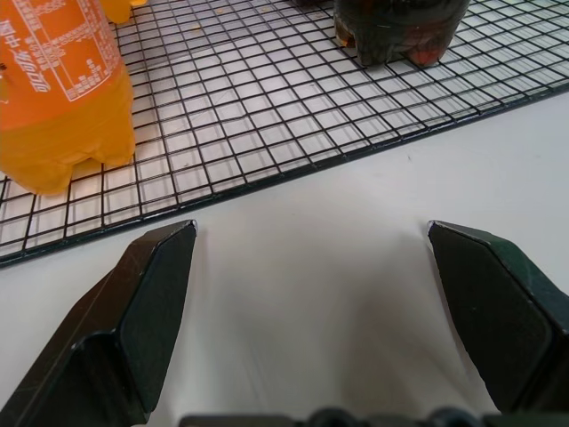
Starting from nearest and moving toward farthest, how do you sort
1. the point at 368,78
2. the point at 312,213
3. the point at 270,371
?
the point at 270,371
the point at 312,213
the point at 368,78

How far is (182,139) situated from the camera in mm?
151

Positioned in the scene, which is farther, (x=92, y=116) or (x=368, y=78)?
(x=368, y=78)

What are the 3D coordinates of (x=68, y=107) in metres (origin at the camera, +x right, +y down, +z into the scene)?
(-0.068, -0.034, 0.110)

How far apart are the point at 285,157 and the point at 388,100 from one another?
0.191 ft

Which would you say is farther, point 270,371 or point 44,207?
point 44,207

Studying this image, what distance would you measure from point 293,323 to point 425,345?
3.5 cm

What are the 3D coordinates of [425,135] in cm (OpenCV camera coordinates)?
(5.7, -3.2, 14.1)

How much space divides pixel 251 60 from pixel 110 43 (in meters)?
0.086

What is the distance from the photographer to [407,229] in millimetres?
114

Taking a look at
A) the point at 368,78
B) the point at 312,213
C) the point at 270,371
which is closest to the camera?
the point at 270,371

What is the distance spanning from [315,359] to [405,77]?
0.457 ft

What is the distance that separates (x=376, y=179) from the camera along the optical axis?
0.423ft

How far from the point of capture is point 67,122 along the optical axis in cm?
11.2

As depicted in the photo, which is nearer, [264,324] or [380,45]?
[264,324]

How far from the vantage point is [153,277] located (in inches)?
2.87

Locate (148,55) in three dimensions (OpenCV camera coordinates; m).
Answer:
(-0.079, -0.093, 0.203)

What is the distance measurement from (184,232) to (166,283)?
0.079 feet

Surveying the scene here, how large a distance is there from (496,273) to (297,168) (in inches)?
3.05

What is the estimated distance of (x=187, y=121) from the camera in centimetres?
15.9

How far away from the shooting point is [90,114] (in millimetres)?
116

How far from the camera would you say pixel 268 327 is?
97mm

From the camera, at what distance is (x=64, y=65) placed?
4.08 inches
